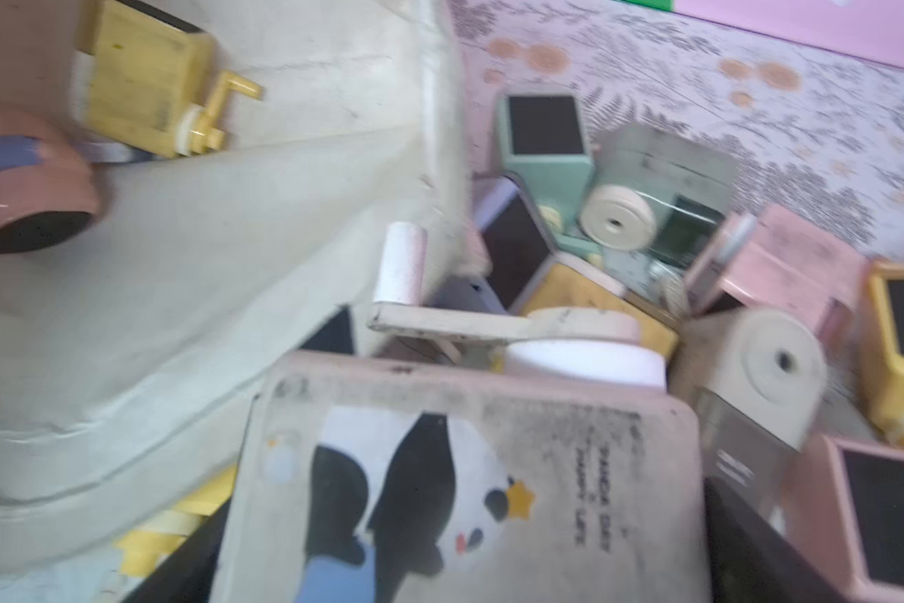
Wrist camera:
Q1. Would the panda sharpener at <465, 510> take up less of the picture if it were relocated to the yellow sharpener at <147, 75>'s position?
A1. Yes.

Q2. To get the panda sharpener at <465, 510> sharp after focusing on the yellow sharpener at <147, 75>, would the focus have to move farther out?
A2. No.

Q3. Does moving the yellow sharpener at <147, 75> to the image centre require increasing its x-coordinate?
A3. Yes.

Q4. If the panda sharpener at <465, 510> started tipping sideways toward the yellow sharpener at <147, 75>, which side of the panda sharpener at <465, 510>, right or left as the camera sees it, would need a brace?
A4. Left.

Q5. Scanning this photo from top to bottom, which do you reach first, the yellow sharpener at <147, 75> or the panda sharpener at <465, 510>?
A5. The yellow sharpener.

